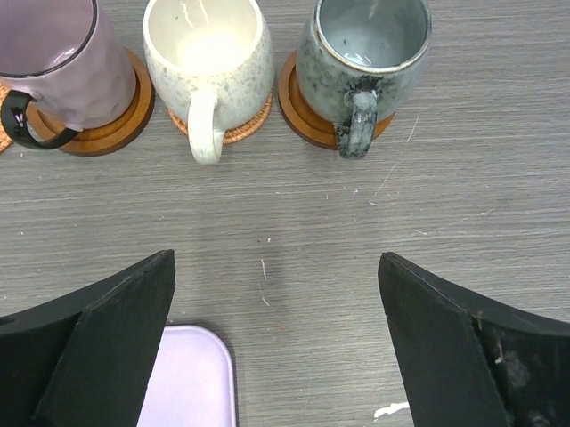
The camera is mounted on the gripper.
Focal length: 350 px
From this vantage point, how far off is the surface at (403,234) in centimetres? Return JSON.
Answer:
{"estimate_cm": 30.1}
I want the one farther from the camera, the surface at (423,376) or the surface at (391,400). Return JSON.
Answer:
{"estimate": "surface at (391,400)"}
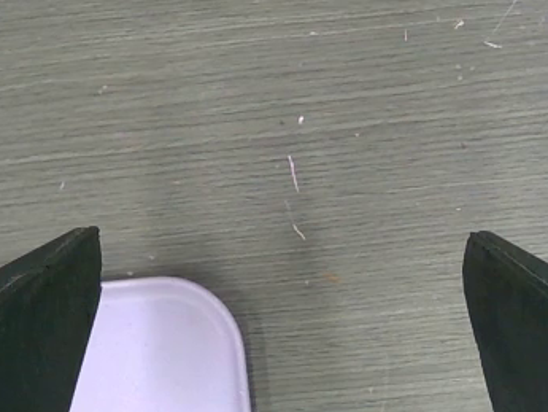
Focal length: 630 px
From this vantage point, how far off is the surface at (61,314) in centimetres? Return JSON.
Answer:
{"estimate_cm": 12.8}
